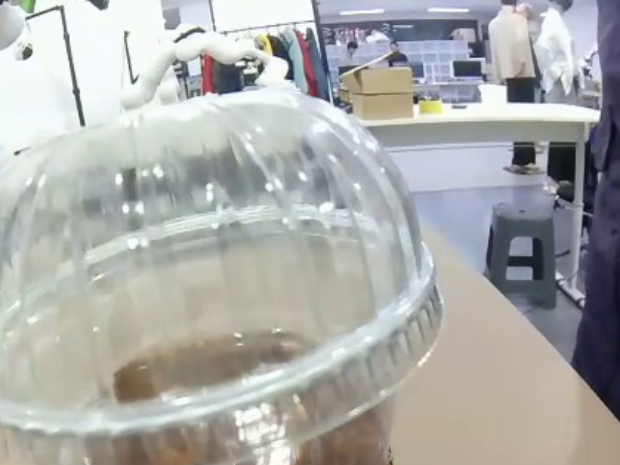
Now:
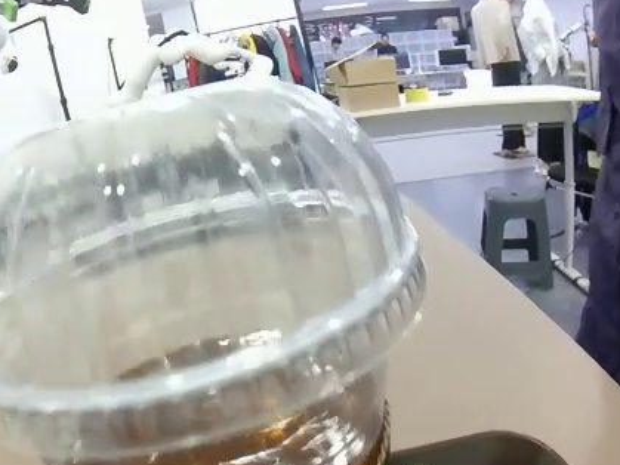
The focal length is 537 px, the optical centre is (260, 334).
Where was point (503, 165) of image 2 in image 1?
[512, 180]
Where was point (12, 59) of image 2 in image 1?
[27, 46]
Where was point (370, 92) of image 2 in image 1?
[385, 101]
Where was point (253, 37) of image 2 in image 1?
[269, 38]
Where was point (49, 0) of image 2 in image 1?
out of view
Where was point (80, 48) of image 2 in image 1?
[96, 38]
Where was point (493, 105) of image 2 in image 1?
[506, 122]
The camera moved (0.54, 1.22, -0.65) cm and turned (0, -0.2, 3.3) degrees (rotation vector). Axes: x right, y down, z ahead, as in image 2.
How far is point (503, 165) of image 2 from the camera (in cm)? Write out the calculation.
Same point in image 1: (512, 180)
Lens distortion: too large to triangulate
Depth by eye ≈ 428.3 cm
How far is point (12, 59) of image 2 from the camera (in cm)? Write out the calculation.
Same point in image 1: (27, 46)
Lens distortion: too large to triangulate
Depth by eye ≈ 232.5 cm
